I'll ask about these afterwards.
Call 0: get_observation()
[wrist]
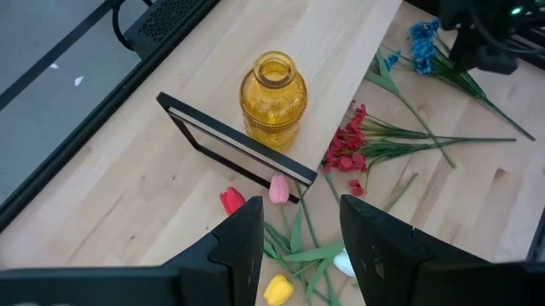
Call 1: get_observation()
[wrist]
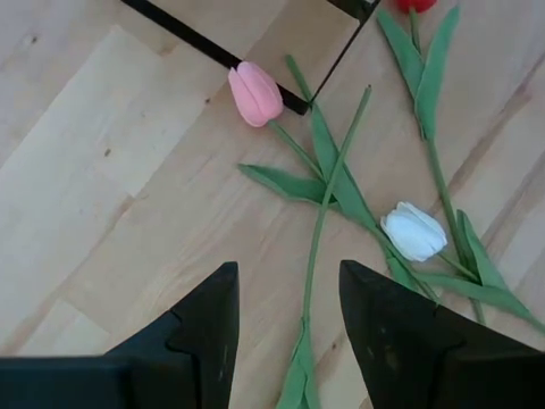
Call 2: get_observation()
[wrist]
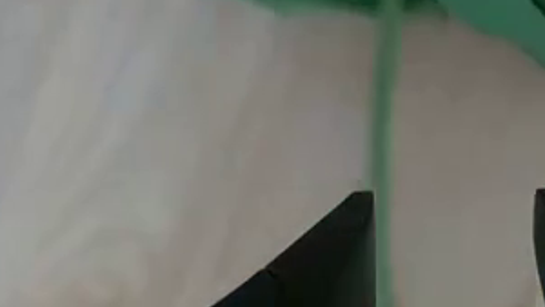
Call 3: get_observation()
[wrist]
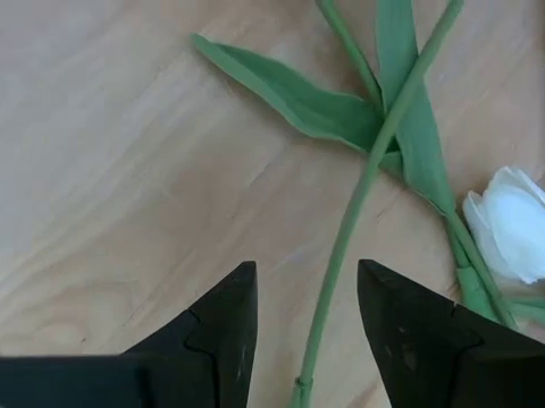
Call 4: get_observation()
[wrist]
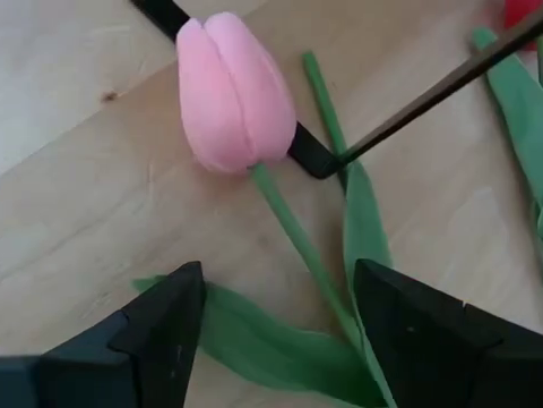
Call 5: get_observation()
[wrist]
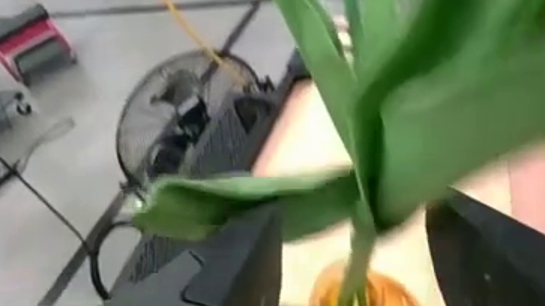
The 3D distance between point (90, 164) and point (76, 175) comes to 79 mm.
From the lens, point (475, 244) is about 80 mm away.
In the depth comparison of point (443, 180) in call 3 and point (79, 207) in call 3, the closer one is point (79, 207) in call 3.
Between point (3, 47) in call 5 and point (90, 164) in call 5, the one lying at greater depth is point (3, 47) in call 5.
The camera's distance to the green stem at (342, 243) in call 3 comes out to 134 mm.
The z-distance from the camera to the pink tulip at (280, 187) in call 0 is 439 mm.
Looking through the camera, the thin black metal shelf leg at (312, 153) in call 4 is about 117 mm away.
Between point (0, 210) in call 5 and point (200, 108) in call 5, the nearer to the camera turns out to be point (200, 108) in call 5.
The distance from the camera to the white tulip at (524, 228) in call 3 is 129 mm.
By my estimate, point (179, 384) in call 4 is 80 mm from the camera.
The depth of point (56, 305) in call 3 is 116 mm.
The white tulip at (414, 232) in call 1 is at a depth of 266 mm.
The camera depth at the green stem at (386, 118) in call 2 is 146 mm.
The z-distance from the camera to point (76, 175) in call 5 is 2309 mm.
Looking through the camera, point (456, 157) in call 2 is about 147 mm away.
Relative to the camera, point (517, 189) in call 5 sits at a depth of 541 mm.
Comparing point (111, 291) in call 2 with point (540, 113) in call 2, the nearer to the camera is point (540, 113) in call 2.
